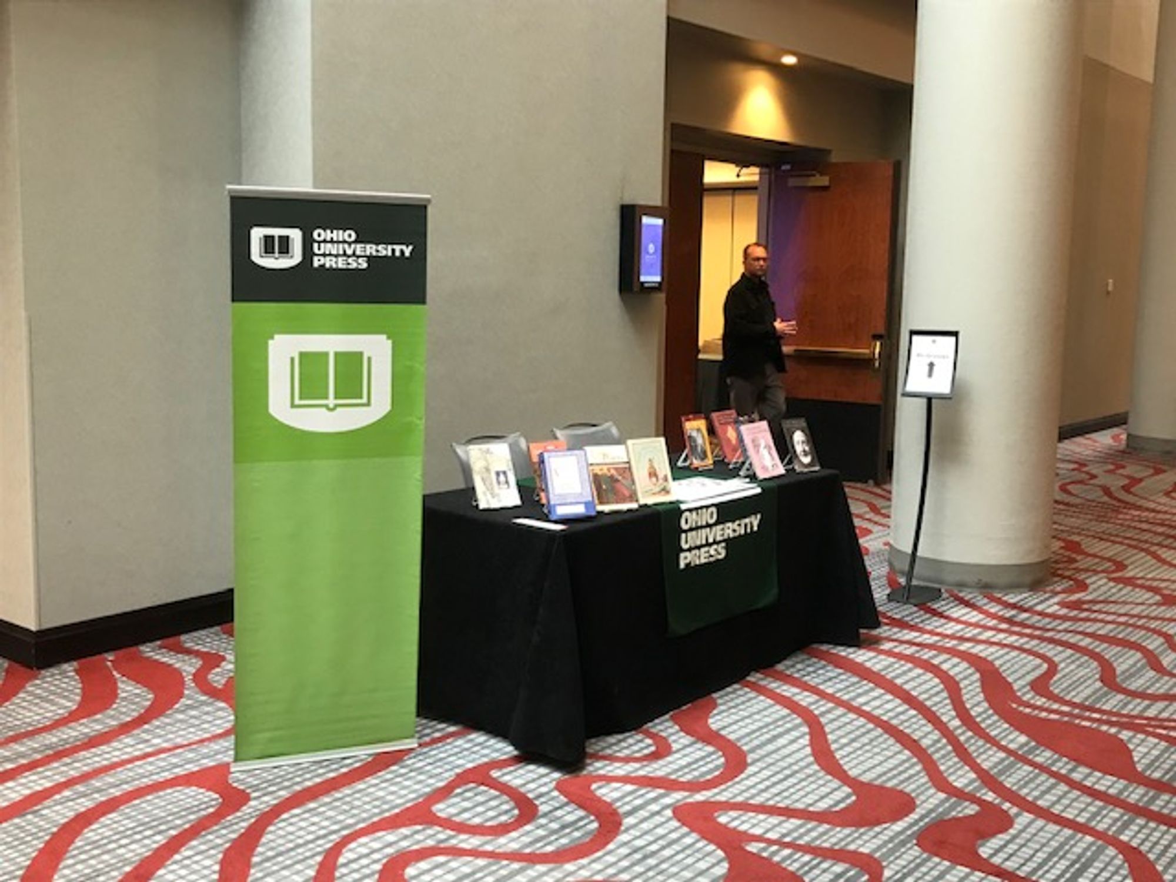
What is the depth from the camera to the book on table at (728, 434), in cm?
500.4
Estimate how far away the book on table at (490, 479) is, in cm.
417.6
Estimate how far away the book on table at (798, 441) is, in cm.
514.8
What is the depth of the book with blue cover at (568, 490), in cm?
404.7
